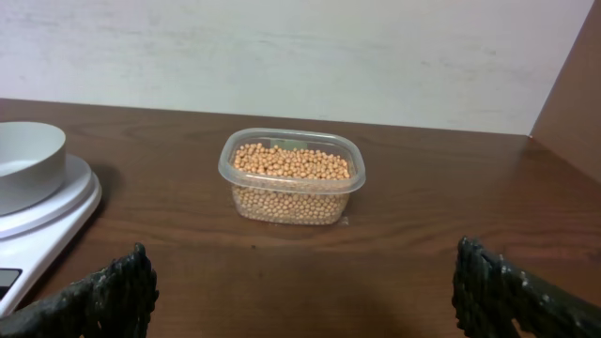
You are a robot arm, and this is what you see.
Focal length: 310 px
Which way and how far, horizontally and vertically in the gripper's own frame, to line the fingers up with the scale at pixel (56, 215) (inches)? Move the gripper 9 inches to the left and 4 inches down.
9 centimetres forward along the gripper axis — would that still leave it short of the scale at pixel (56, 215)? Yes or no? Yes.
